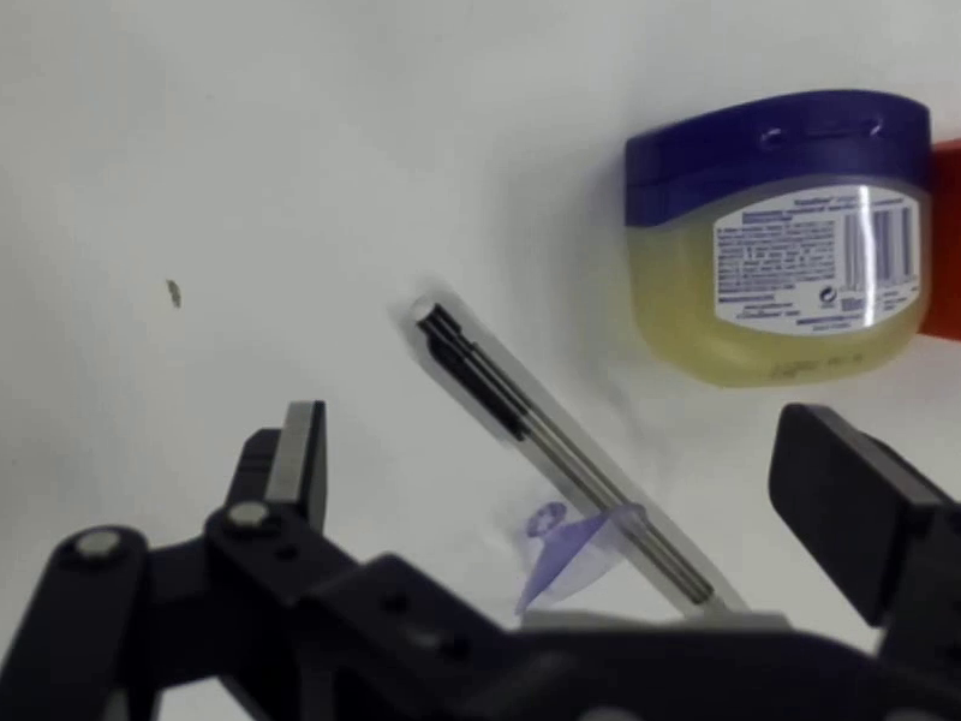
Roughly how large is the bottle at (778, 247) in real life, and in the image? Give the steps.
Actual size ≈ 6.7 cm
Opposite edges: (778, 97), (778, 383)
Size in the image = 383 − 97 = 286 px
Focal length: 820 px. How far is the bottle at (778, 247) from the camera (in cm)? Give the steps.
Depth = focal length × actual size / size in the image = 820 × 6.7 / 286 = 19.2 cm
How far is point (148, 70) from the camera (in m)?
0.210
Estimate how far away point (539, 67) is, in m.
0.221
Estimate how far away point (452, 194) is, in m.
0.223
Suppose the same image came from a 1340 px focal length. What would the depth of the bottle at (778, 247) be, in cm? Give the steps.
Depth = focal length × actual size / size in the image = 1340 × 6.7 / 286 = 31.4 cm
